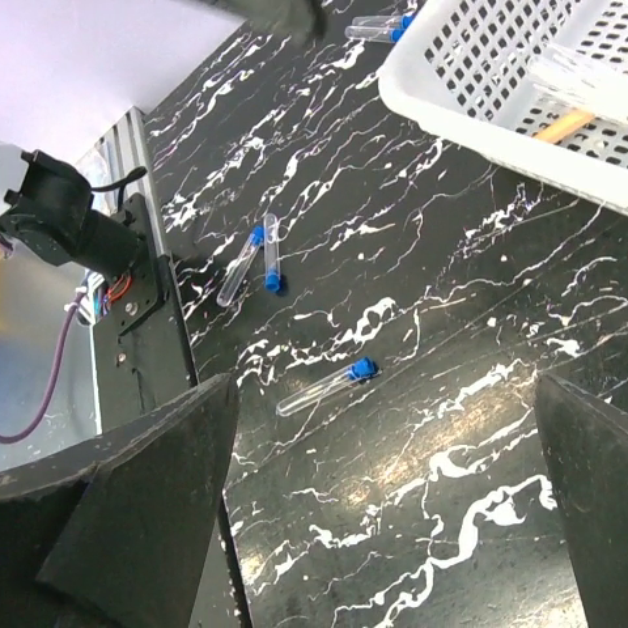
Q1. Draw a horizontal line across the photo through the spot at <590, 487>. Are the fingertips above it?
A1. Yes.

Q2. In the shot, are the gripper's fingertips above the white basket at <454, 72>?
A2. No.

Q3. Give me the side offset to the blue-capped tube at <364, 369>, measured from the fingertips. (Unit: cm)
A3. 1.7cm to the left.

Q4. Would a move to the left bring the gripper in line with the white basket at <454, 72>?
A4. No.

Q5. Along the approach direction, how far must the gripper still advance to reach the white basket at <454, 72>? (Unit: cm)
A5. About 28.5cm.

